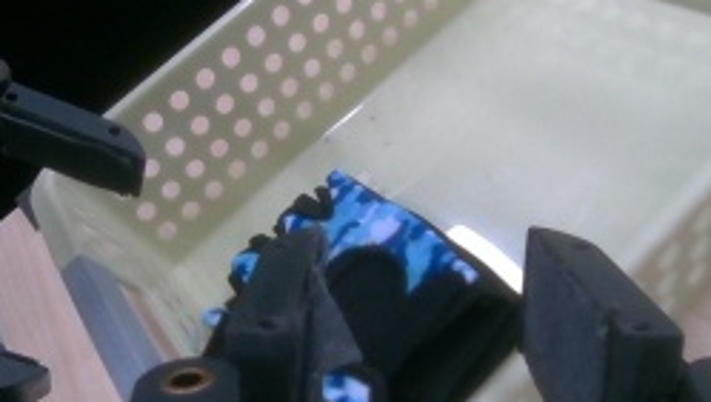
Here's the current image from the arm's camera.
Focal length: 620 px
I need to know: is pixel (658, 240) nearer the camera than pixel (698, 155) is? Answer yes or no. Yes.
how much further back is pixel (515, 64) compared to the glove seen at (406, 286) Around 83 mm.
Based on this photo, what's the distance between the glove seen at (406, 286) and pixel (515, 64)? Around 142 mm.
Kindly provide the distance between pixel (386, 249) and pixel (289, 195). Around 90 mm.
